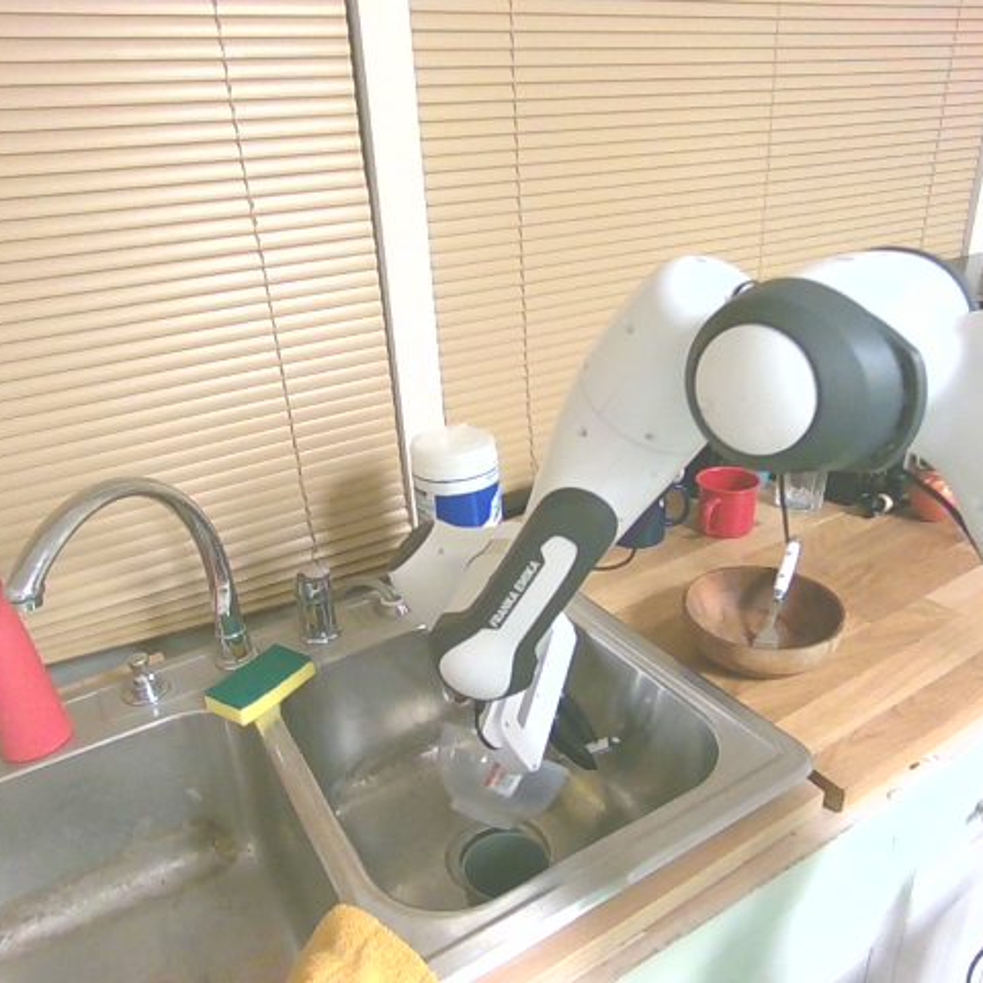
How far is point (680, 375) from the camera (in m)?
0.52
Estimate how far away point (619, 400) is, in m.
0.55
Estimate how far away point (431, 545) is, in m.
0.78
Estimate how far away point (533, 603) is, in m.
0.64
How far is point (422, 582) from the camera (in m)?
0.79
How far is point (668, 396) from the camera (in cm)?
53.1
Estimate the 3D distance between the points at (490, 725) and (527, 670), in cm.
15.4
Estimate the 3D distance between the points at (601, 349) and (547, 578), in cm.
17.8
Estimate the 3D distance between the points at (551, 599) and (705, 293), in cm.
25.5
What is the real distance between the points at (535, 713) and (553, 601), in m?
0.27
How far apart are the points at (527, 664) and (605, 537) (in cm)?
15.2
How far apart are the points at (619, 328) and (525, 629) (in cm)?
25.3
